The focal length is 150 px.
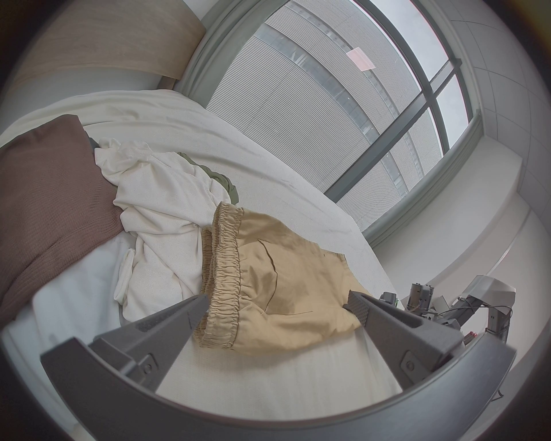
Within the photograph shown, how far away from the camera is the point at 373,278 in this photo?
0.639 m

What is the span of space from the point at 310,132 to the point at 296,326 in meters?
1.280

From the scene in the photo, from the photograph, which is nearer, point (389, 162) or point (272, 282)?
point (272, 282)

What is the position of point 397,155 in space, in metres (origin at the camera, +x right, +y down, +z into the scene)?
(1.237, -0.662, 1.162)

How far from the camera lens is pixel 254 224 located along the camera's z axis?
0.203 metres

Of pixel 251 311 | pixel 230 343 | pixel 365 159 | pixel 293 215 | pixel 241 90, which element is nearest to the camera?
pixel 230 343

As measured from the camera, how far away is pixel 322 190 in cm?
143.4

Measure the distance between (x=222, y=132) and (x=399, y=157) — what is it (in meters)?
1.629

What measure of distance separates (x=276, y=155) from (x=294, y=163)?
0.578 feet

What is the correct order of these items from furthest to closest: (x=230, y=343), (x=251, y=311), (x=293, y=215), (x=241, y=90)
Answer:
(x=241, y=90)
(x=293, y=215)
(x=251, y=311)
(x=230, y=343)

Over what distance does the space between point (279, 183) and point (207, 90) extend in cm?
84.0

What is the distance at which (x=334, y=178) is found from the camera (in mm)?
1371

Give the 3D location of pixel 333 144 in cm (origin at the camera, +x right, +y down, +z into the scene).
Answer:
(50.0, -66.5, 116.3)

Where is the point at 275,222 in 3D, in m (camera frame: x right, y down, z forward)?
(-0.001, 0.003, 0.242)

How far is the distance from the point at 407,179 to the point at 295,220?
5.768 feet

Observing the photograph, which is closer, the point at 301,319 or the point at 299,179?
the point at 301,319

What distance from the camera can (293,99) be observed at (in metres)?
0.912

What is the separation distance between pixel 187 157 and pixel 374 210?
1857 millimetres

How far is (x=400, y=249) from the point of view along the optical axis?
1.507 m

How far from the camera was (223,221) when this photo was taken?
168mm

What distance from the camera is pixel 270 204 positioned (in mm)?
430

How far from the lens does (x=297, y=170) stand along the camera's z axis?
4.160 feet

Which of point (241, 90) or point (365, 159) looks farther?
point (365, 159)
